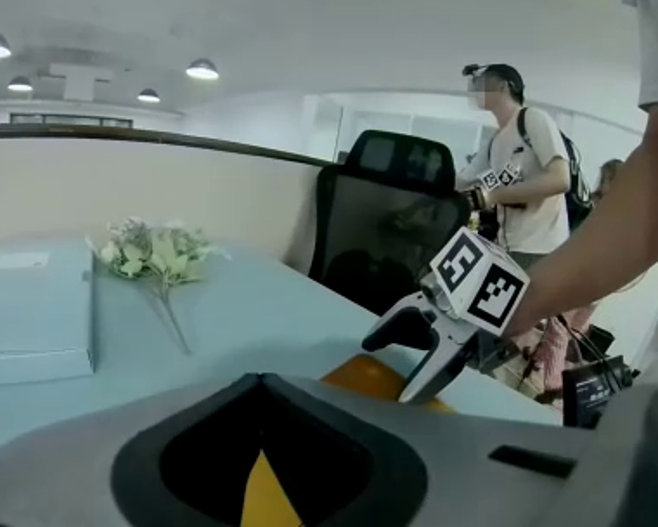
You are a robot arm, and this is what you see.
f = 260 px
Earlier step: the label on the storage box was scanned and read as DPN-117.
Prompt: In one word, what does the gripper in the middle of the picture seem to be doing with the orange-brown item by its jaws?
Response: Grasping

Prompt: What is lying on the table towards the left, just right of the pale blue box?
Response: It's a small bunch of white and green flowers.

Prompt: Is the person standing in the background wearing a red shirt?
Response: No, the person's shirt is white.

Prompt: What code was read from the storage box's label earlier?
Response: The label on the storage box read DPN-117.

Prompt: Depth-wise, which is further back, pixel <338, 94> or the black chair located at <395, 212>? Reply in plain English.
Response: Probably pixel <338, 94>.

Prompt: Work out how far pixel <456, 217> is from the black chair located at <395, 212>. [cm] Reply in plain English.
Response: Straight line: 20.5 cm.

Prompt: is pixel <456, 217> nearer to camera compared to pixel <464, 288>
Response: no

Prompt: How far into the scene is pixel <92, 394>, counting from the camera (cm)? Reply in plain English.
Response: I'd say 16.8 cm.

